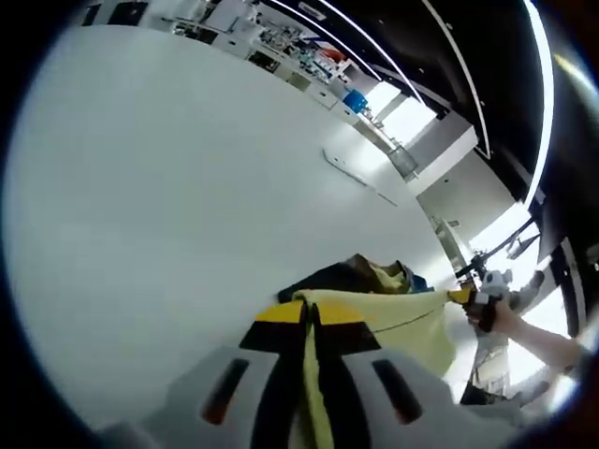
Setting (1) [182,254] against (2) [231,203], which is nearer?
(1) [182,254]

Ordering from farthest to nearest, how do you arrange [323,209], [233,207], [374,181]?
[374,181], [323,209], [233,207]

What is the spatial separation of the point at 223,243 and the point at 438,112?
6031 millimetres

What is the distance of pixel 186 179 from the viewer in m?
0.15

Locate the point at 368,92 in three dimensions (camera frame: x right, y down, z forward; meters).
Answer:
(2.135, -4.490, 5.666)

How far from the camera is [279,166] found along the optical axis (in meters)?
0.26

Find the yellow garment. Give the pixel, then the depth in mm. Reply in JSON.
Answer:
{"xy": [393, 323], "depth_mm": 183}

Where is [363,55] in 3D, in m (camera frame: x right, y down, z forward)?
(1.828, -5.358, 4.588)

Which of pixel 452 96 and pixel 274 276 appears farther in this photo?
pixel 452 96

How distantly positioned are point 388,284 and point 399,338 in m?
0.08

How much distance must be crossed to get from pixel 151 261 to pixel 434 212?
5349 millimetres

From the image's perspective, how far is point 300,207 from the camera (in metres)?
0.23

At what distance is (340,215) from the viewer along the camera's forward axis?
0.932ft

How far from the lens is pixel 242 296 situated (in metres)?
0.13

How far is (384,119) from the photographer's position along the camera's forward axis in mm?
5249

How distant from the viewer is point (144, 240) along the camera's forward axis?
0.325 ft

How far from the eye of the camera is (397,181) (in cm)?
82.8

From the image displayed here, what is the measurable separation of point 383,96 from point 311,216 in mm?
6974
